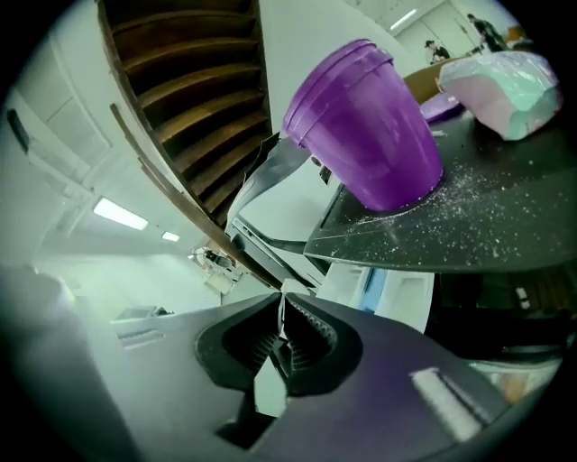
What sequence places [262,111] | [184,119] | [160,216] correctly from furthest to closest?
[160,216], [262,111], [184,119]

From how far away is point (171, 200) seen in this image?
46.33 inches

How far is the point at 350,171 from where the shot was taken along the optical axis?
151 millimetres

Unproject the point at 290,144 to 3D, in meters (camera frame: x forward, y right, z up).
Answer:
(0.501, 0.013, 0.335)

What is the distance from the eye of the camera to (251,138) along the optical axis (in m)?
1.456

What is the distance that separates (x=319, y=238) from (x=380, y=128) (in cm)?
18.6

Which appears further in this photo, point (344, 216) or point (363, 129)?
point (344, 216)

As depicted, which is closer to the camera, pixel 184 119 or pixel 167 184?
pixel 184 119

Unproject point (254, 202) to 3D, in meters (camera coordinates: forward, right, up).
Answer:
(0.487, -0.120, 0.092)

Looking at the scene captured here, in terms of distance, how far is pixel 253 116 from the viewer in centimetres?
124.5

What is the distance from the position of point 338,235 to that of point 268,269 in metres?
0.744

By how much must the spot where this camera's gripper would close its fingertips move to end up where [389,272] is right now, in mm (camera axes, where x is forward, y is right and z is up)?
(39, 138, -5)

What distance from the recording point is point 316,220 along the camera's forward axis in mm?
472

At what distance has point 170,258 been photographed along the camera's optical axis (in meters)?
3.150

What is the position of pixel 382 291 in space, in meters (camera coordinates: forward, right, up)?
(0.139, 0.118, -0.080)

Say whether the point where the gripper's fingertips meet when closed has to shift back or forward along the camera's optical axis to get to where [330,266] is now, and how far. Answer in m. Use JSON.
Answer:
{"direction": "forward", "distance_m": 0.138}

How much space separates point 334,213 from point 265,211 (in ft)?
0.973

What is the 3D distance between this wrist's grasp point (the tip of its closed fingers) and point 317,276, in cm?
54.4

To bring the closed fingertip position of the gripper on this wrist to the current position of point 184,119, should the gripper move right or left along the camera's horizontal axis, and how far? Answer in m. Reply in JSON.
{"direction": "left", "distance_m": 0.755}

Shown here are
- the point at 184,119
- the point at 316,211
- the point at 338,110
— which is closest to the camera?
the point at 338,110

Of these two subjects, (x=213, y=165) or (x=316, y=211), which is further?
(x=213, y=165)

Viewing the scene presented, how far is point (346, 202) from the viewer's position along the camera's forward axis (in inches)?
9.92

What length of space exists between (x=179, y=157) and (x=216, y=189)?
1.881 feet

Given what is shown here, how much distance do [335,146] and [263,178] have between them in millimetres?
356

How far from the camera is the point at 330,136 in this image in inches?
4.90

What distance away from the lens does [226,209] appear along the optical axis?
1.627m

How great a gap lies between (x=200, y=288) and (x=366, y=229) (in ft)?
14.240
